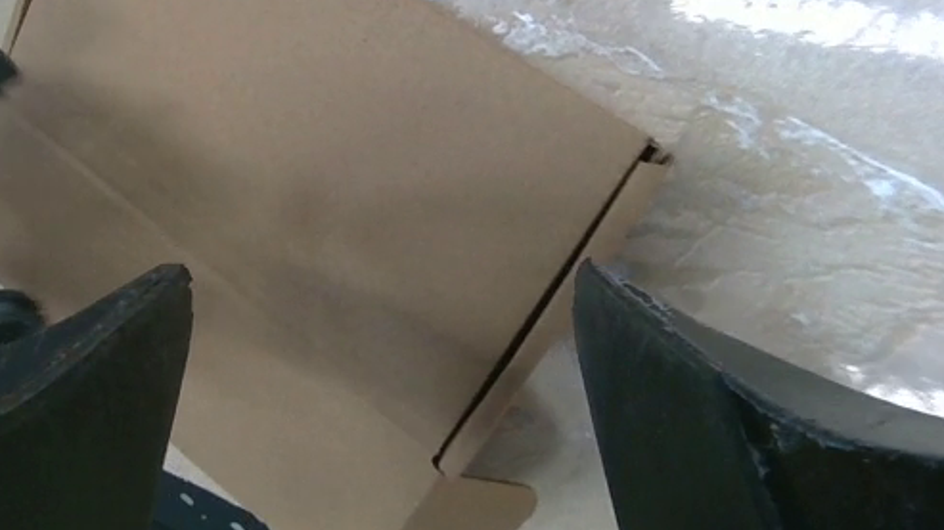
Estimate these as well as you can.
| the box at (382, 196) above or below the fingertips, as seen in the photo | above |
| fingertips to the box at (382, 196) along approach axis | 0.03 m |
